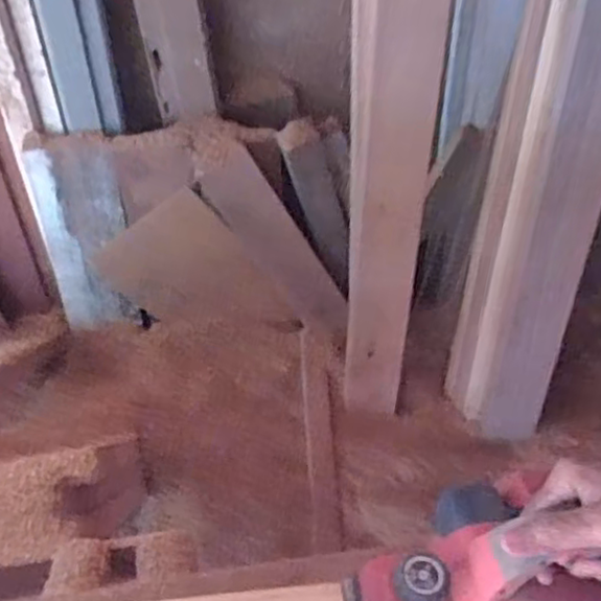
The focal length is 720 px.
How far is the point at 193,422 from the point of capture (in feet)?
4.46

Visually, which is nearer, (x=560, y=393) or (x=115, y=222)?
(x=115, y=222)

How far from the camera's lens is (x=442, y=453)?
139.8 cm

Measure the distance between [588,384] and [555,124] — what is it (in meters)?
0.59

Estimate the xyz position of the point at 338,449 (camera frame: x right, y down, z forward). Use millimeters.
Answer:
(70, 292, 1382)

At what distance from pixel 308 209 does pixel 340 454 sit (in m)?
0.48

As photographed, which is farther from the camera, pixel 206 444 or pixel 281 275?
pixel 281 275

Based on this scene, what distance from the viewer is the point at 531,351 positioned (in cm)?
144.0

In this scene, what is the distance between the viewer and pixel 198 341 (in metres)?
1.53

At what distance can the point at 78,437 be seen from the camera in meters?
1.09

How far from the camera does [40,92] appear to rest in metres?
1.21

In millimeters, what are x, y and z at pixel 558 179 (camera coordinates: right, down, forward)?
(435, -202, 1271)

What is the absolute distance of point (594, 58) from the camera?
3.662 ft

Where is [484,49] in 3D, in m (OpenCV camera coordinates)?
(0.305, -0.417, 1.264)

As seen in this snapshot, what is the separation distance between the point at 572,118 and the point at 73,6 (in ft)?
2.65

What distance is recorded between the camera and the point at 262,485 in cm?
131.2

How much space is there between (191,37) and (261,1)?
0.448 feet

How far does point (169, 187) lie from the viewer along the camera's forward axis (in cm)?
134.1

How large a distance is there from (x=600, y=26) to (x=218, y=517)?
97.7 centimetres

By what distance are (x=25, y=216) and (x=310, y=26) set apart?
628mm
